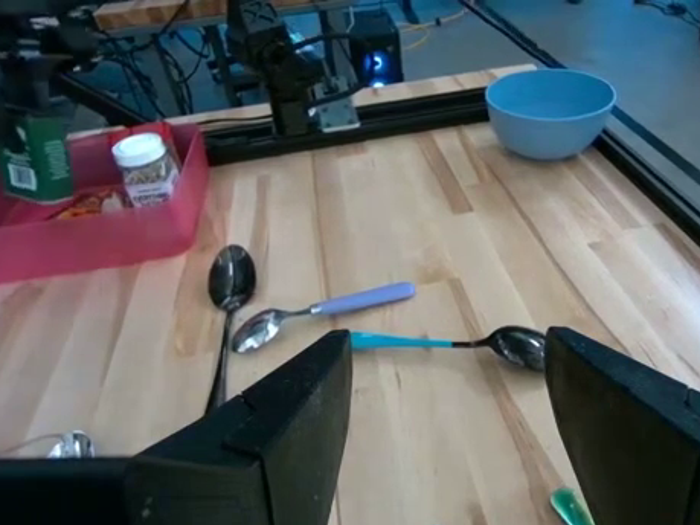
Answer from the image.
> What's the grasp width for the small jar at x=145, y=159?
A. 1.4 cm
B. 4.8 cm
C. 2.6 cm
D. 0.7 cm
B.
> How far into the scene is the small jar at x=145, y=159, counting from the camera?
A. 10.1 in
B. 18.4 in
B.
